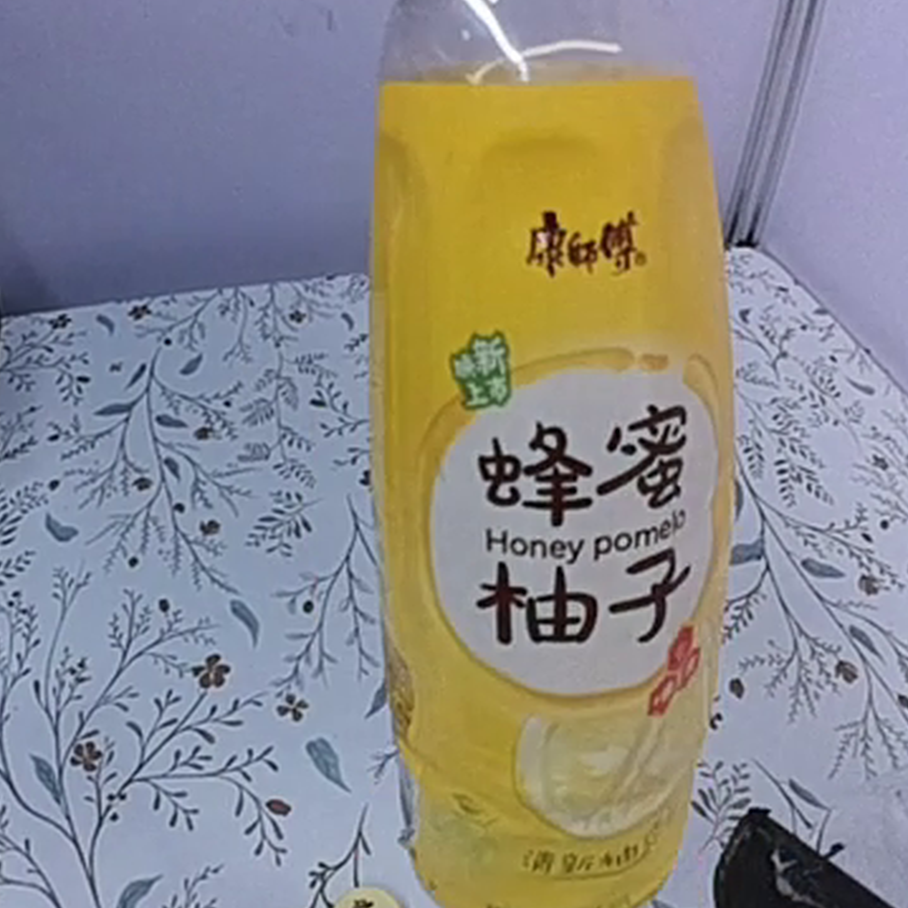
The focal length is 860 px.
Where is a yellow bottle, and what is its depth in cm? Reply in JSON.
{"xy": [550, 282], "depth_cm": 10.5}
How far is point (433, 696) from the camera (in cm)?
14.0
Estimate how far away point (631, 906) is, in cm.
15.6
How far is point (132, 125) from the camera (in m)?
0.63
